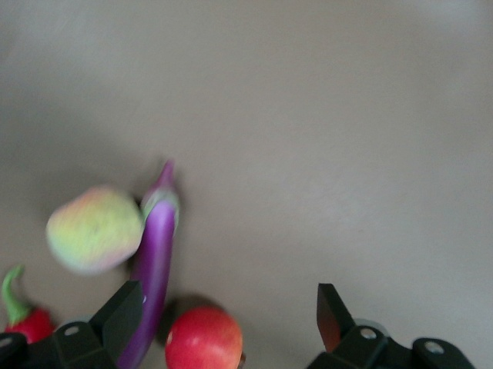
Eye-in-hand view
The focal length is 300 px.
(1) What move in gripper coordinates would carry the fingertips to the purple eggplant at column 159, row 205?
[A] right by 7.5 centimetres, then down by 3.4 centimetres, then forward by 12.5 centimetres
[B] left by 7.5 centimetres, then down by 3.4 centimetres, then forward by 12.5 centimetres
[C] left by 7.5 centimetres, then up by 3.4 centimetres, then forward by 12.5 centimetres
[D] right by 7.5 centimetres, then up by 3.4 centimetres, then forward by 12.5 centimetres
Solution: C
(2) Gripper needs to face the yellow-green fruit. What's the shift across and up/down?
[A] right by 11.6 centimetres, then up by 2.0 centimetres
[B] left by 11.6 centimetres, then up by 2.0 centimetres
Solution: B
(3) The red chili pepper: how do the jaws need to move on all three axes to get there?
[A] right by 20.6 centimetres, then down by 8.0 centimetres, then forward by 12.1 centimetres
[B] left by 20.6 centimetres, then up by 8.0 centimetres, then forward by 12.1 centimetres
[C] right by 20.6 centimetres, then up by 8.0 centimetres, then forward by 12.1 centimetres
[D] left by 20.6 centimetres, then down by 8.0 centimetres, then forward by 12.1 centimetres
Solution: D
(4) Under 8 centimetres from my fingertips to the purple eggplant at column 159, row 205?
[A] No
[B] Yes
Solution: A
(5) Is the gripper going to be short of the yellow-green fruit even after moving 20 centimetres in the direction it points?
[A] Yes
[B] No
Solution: B
